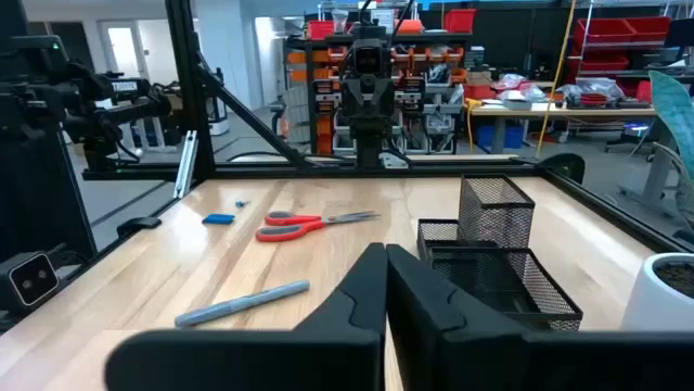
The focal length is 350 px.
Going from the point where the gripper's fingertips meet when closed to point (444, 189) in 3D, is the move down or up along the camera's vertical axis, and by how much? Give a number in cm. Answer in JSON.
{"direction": "up", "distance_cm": 3.3}

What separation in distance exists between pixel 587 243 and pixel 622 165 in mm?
3895

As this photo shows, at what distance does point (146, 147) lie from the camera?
4.282m

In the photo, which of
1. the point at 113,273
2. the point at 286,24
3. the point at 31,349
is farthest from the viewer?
the point at 286,24

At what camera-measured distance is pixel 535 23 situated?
4214 millimetres

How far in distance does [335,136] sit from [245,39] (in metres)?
3.523

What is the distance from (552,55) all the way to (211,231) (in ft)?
16.488

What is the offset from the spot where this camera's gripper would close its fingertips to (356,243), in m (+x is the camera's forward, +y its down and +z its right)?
(0.372, 0.045, -0.001)

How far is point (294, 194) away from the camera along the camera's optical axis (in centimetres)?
66.2

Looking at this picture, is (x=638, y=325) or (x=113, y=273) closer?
(x=638, y=325)

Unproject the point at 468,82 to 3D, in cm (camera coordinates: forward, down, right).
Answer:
(248.1, -81.8, 85.3)

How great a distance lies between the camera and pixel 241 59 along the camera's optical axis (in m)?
5.126

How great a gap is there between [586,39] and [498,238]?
16.618ft

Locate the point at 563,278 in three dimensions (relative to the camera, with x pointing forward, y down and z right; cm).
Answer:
(39.5, 9.2, 24.4)

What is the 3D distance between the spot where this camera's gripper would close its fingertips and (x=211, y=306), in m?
0.296

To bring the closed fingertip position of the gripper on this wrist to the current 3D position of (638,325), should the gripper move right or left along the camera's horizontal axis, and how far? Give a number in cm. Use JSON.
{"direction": "right", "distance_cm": 22.8}

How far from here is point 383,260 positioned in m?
0.090

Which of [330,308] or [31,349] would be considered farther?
[31,349]

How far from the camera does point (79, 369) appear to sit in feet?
0.949

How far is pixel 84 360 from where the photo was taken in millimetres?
299

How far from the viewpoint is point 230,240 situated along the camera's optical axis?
499mm

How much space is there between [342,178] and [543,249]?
16.13 inches

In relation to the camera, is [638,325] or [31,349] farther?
[31,349]

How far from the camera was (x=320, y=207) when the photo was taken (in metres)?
0.603

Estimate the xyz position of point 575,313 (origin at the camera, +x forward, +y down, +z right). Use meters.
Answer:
(0.269, 0.090, 0.176)

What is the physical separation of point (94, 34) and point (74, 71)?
5137 millimetres

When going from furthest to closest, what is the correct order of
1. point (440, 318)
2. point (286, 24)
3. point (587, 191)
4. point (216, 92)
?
point (286, 24) → point (216, 92) → point (587, 191) → point (440, 318)
